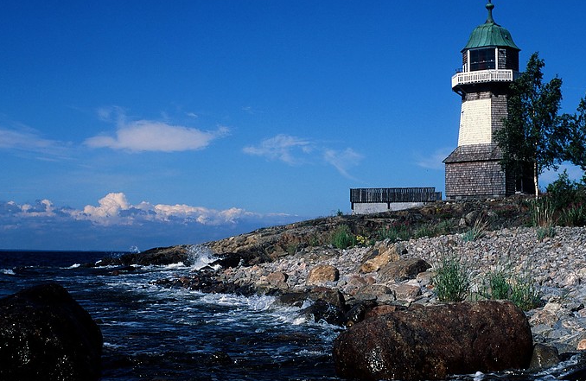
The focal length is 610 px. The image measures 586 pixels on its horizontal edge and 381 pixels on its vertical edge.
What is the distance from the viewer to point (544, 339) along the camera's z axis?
729 cm

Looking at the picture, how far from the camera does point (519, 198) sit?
3211cm

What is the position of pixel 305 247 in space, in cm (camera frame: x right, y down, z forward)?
(46, 207, 2207)

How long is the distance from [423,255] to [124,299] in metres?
7.53

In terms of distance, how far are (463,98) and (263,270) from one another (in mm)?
26079

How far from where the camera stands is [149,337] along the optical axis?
9.27 m

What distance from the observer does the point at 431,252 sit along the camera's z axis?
1445cm

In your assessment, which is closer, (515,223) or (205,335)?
(205,335)

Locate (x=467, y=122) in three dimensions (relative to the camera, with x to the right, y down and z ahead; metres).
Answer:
(11.32, -4.43, 39.16)

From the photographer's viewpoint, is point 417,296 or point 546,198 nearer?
point 417,296

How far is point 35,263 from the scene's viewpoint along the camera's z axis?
4818 cm

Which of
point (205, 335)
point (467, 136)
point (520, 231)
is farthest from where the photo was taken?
point (467, 136)

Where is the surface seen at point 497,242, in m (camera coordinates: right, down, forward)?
(5.02, 1.27, 14.76)

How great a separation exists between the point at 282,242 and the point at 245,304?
11581 mm

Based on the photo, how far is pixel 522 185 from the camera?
37702 mm

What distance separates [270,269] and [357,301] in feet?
24.5

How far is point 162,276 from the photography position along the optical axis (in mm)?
23891

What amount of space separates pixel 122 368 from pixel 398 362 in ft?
10.6

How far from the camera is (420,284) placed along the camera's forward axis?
11.4m

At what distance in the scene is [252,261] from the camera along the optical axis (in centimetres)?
2272

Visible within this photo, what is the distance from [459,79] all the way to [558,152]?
7.86 metres

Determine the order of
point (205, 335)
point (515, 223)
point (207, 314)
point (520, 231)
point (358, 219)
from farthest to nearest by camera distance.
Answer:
point (358, 219) > point (515, 223) > point (520, 231) > point (207, 314) > point (205, 335)

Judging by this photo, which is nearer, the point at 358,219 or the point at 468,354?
the point at 468,354
